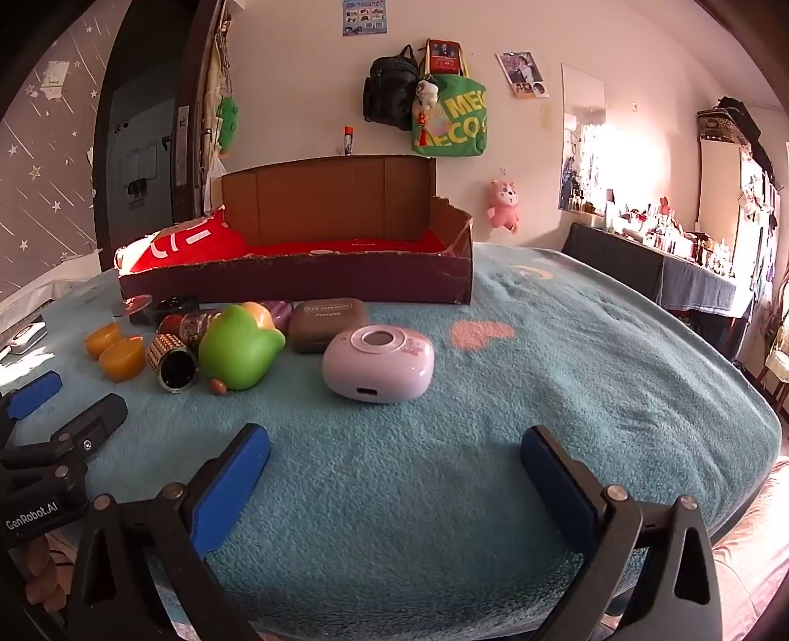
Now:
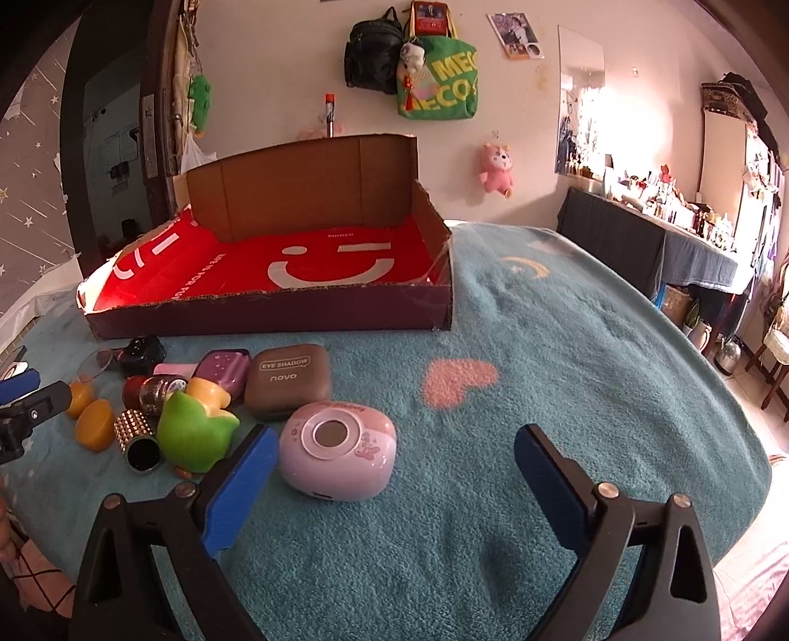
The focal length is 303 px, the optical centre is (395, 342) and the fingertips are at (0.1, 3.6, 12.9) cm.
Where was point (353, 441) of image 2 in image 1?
[399, 342]
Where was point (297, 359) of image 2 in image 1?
[339, 304]
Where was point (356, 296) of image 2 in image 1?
[391, 263]
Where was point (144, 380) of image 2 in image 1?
[184, 315]
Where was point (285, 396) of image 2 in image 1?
[329, 328]
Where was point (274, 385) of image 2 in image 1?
[319, 320]
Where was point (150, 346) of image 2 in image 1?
[188, 302]
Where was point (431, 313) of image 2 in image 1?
[454, 285]
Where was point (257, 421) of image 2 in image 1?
[297, 353]
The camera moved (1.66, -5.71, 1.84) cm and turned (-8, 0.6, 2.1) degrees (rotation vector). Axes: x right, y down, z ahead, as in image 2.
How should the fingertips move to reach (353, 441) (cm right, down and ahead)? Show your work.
In image 1: (399, 342)
Lens distortion: small
Corrected for the turn = (399, 342) rotated by (8, -0.6, -2.1) degrees = (395, 299)
Parallax in y = 299 − 441 = -142 px
Pixels from centre = 299 − 342 = -43 px
Depth = (focal length × move down − pixels from centre × move ahead) / parallax = (303 × (-5.71) − (-43) × 1.84) / (-142) = (-1730.13 − (-79.12)) / (-142) = -1651.01 / (-142) = 11.6 cm
Right of the camera = (x − centre x) × depth / focal length = (353 − 395) × 11.6 / 303 = -1.6 cm
Down from the camera = (y − centre y) × depth / focal length = (441 − 342) × 11.6 / 303 = 3.8 cm
Offset = (right, down, depth) − fingertips = (-1.6, 3.8, 11.6) − (0.1, 3.6, 12.9) = (-1.7, 0.2, -1.3) cm
Between the fingers? yes
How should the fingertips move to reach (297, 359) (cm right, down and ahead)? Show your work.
In image 1: (339, 304)
Lens distortion: small
Corrected for the turn = (339, 304) rotated by (8, -0.6, -2.1) degrees = (332, 262)
Parallax in y = 262 − 359 = -97 px
Pixels from centre = 262 − 342 = -80 px
Depth = (focal length × move down − pixels from centre × move ahead) / parallax = (303 × (-5.71) − (-80) × 1.84) / (-97) = (-1730.13 − (-147.2)) / (-97) = -1582.93 / (-97) = 16.3 cm
Right of the camera ≈ -5.5 cm
Down from the camera ≈ 0.9 cm
Offset = (right, down, depth) − fingertips = (-5.5, 0.9, 16.3) − (0.1, 3.6, 12.9) = (-5.6, -2.7, 3.4) cm
Between the fingers? no
